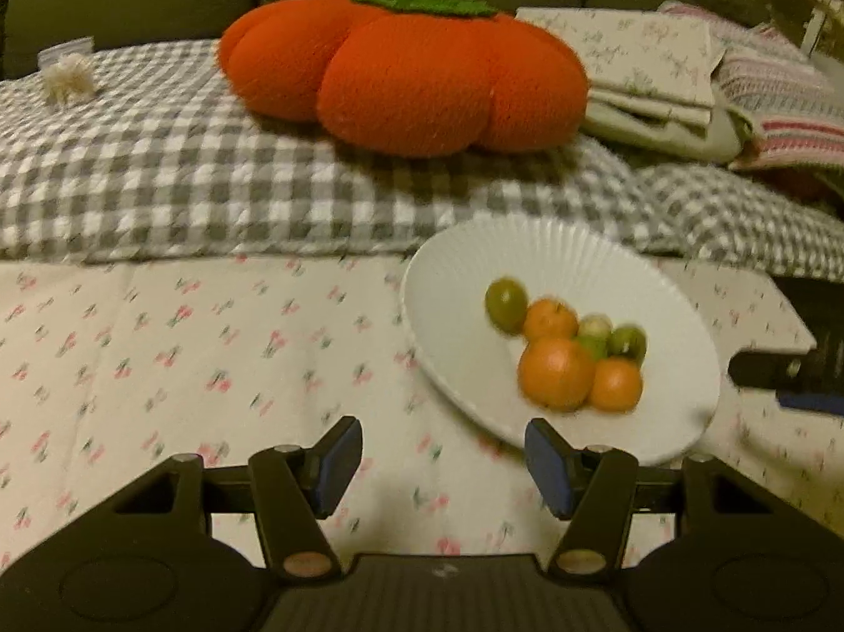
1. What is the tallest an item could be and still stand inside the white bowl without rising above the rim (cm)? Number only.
3.6
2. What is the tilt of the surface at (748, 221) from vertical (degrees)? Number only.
72
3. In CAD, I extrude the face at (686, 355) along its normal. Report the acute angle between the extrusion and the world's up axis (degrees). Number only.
31
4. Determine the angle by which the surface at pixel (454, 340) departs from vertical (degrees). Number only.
61
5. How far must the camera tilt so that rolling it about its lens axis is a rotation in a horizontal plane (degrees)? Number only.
45
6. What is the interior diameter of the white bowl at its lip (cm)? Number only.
20.3
